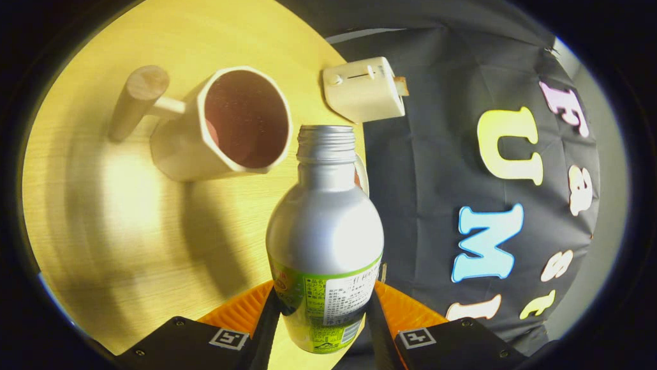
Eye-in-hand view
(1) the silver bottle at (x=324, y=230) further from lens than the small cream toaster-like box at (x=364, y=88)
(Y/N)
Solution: N
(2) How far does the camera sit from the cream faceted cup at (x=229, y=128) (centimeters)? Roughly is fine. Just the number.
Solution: 20
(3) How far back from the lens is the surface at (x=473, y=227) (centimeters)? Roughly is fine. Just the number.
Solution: 61
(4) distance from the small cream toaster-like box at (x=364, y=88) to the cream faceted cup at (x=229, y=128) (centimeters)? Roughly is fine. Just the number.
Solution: 31
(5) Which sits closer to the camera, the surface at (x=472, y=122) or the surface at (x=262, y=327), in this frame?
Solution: surface at (x=262, y=327)
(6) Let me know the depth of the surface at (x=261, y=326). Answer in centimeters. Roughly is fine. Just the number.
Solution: 8
